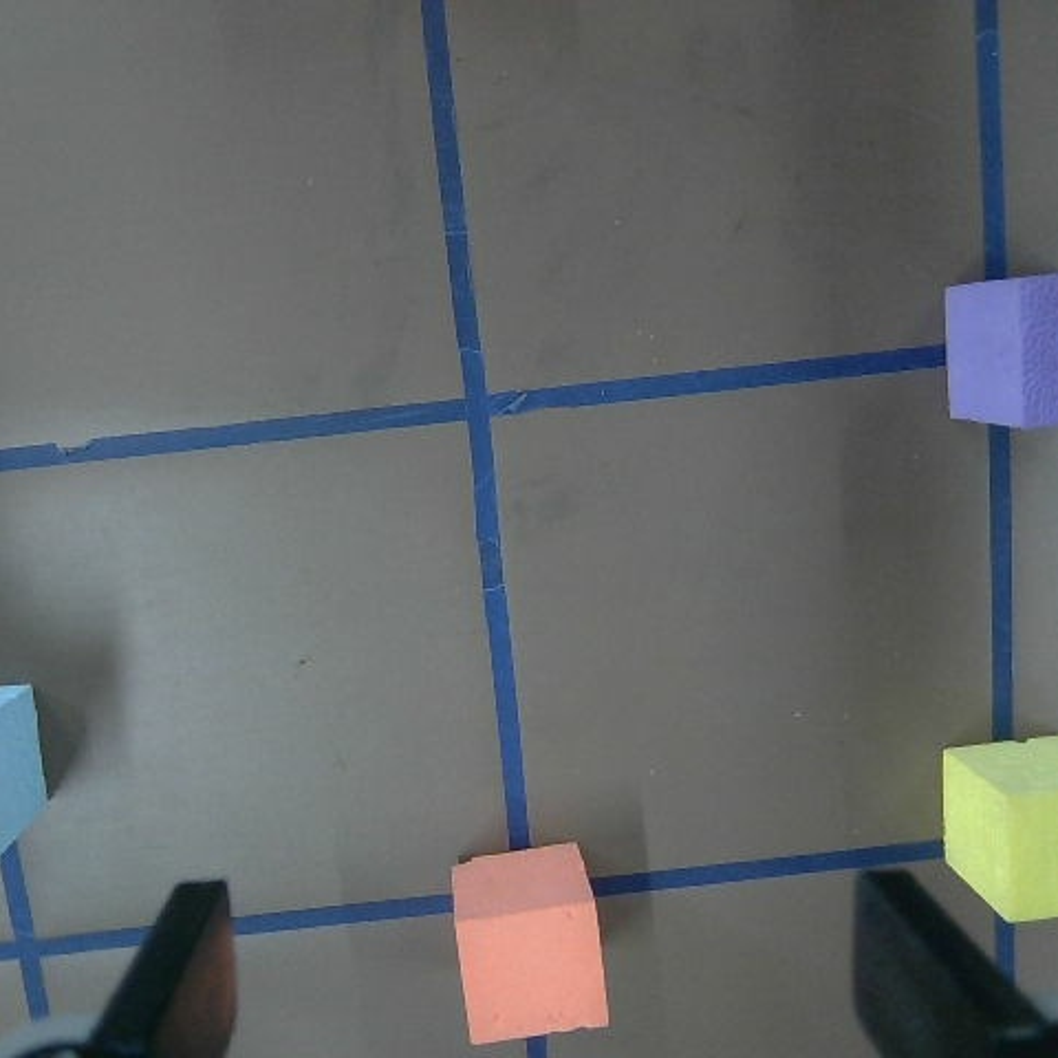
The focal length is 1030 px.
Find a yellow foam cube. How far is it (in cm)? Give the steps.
Position in the image: (1045, 816)
Edges: (1044, 739), (1044, 918)
Span in the image = 918 - 739 = 179 px
Actual span ≈ 8.2 cm
Depth = focal length × actual span / span in the image = 1030 × 8.2 / 179 = 47.2 cm
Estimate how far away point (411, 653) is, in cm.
48.1
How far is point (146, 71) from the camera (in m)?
0.437
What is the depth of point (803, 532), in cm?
47.5
